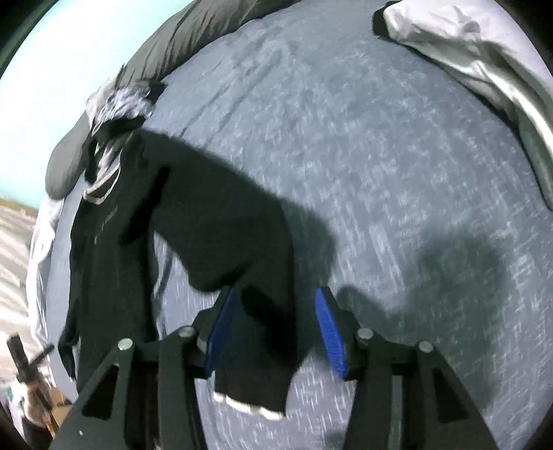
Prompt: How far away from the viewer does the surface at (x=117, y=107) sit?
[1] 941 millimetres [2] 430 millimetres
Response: 2

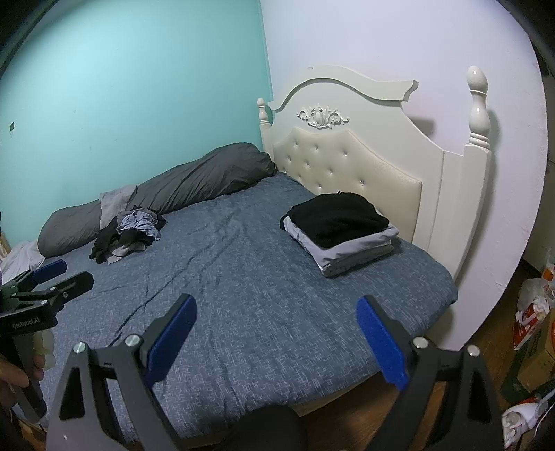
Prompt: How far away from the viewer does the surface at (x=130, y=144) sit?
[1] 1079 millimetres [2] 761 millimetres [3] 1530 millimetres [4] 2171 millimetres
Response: 1

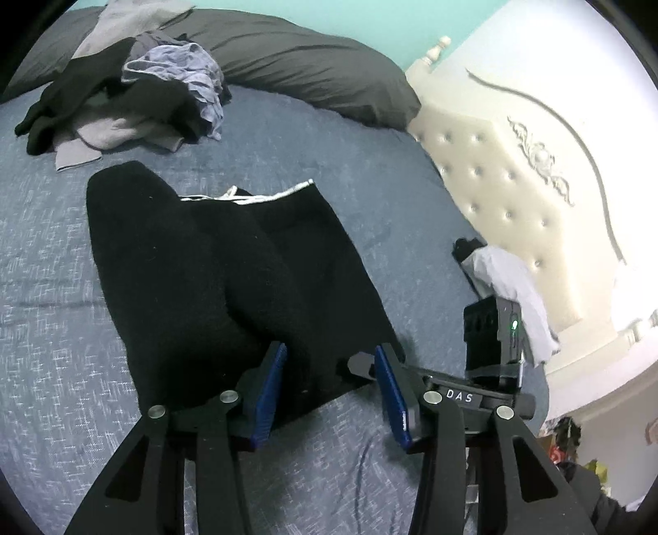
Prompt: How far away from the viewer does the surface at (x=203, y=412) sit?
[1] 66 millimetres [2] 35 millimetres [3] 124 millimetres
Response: 1

